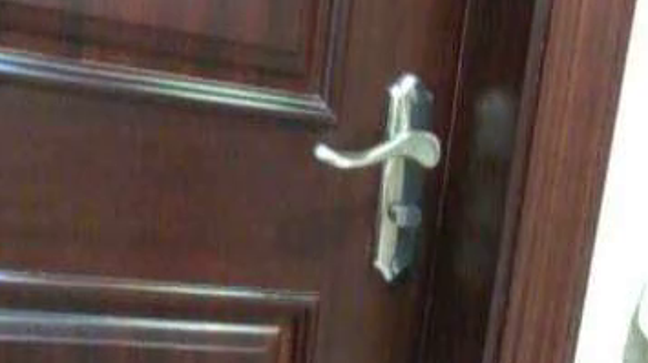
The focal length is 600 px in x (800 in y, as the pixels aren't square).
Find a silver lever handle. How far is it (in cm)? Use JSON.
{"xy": [411, 145], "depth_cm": 52.7}
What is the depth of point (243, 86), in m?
0.533
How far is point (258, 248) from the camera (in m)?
0.559
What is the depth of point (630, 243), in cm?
53.8
